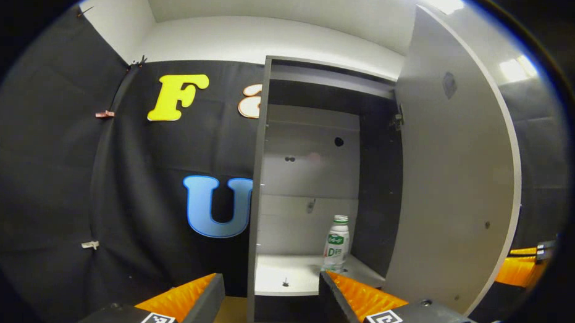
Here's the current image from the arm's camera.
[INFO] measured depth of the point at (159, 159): 76.2 centimeters
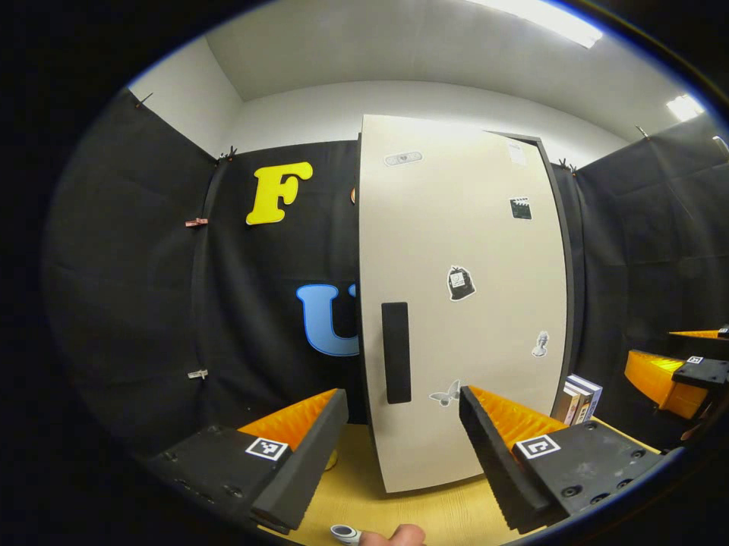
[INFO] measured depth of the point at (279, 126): 106.0 centimeters
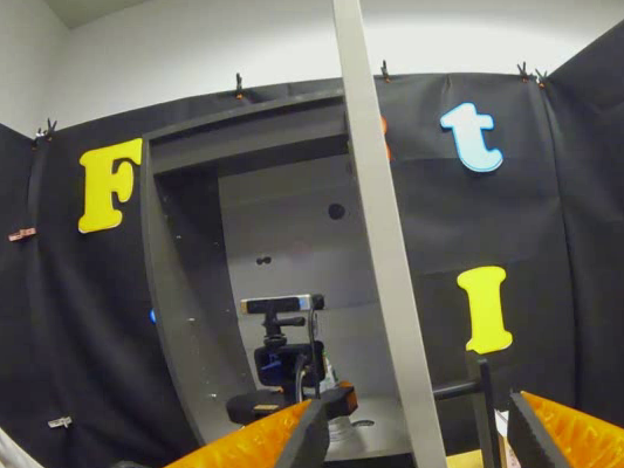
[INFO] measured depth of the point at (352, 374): 77.5 centimeters
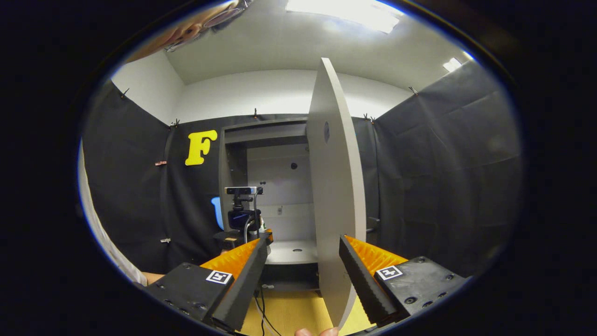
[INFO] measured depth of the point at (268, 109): 124.6 centimeters
